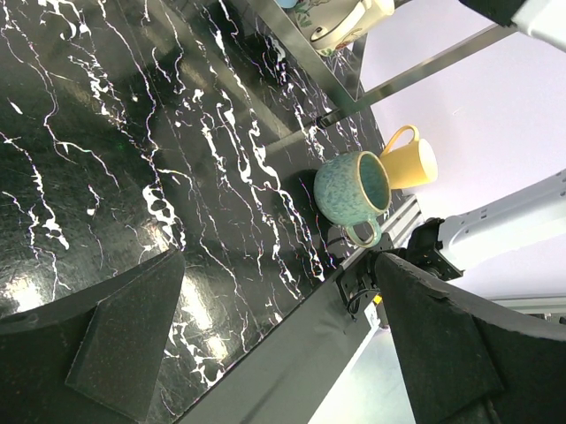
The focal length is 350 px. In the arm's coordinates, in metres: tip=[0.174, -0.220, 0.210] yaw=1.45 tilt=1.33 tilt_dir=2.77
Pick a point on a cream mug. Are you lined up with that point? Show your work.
Cream mug: at (331, 24)
Going straight down, the gripper lands at: (104, 297)
Gap right in the picture ~ 0.193 m
Gap up in the picture ~ 0.387 m
Picture right, in the arm's axes = (cos(yaw), sin(yaw)) = (cos(1.45), sin(1.45)) = (0.121, 0.993)
Picture up, in the arm's axes = (-sin(yaw), cos(yaw)) = (-0.993, 0.121)
Move = gap right * picture right + gap up * picture up = 0.193 * (0.121, 0.993) + 0.387 * (-0.993, 0.121) = (-0.361, 0.238) m
Target = tip + move = (0.174, -0.220) + (-0.361, 0.238) = (-0.187, 0.018) m
Distance to move = sqrt((-0.361)**2 + 0.238**2) = 0.432 m
Lined up (within 0.02 m)? 0.432 >= 0.02, so no
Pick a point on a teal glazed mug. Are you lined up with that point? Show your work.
Teal glazed mug: at (352, 192)
Going straight down, the gripper lands at: (104, 297)
Gap right in the picture ~ 0.265 m
Gap up in the picture ~ 0.162 m
Picture right, in the arm's axes = (cos(yaw), sin(yaw)) = (cos(1.45), sin(1.45)) = (0.121, 0.993)
Picture up, in the arm's axes = (-sin(yaw), cos(yaw)) = (-0.993, 0.121)
Move = gap right * picture right + gap up * picture up = 0.265 * (0.121, 0.993) + 0.162 * (-0.993, 0.121) = (-0.129, 0.283) m
Target = tip + move = (0.174, -0.220) + (-0.129, 0.283) = (0.045, 0.063) m
Distance to move = sqrt((-0.129)**2 + 0.283**2) = 0.311 m
Lined up (within 0.02 m)? 0.311 >= 0.02, so no
